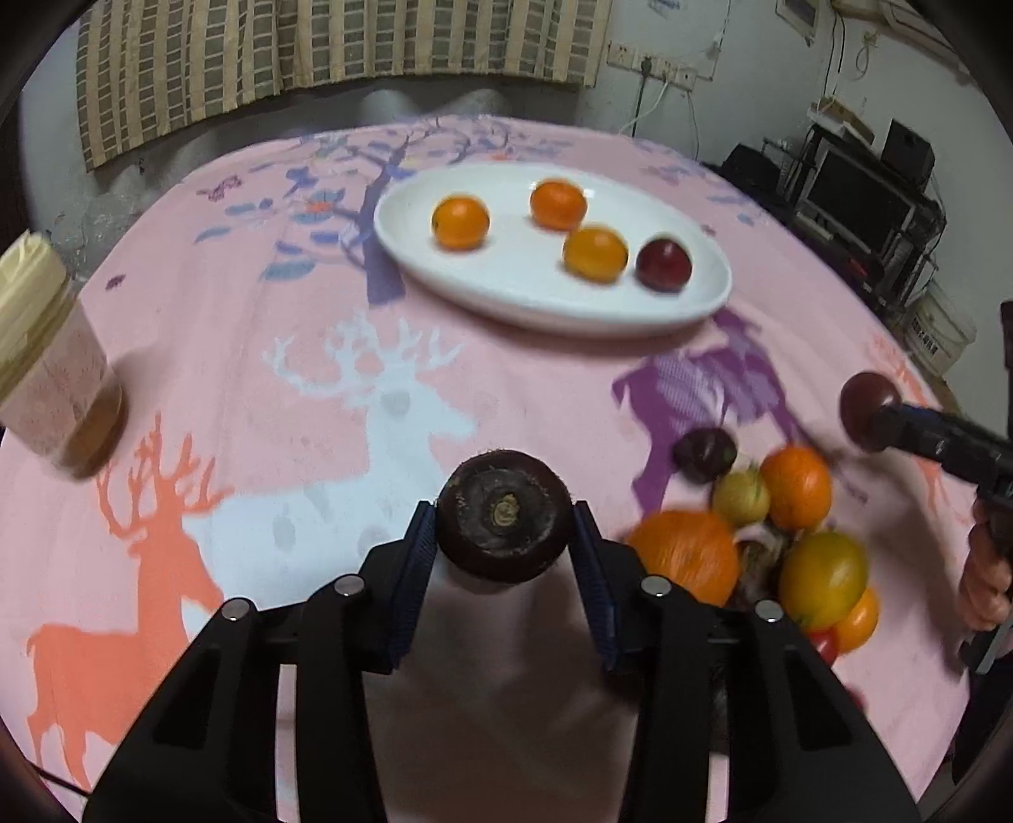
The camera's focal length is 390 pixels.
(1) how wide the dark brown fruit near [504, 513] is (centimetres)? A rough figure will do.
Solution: Approximately 4 cm.
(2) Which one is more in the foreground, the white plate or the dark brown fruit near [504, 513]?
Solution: The dark brown fruit sits closer.
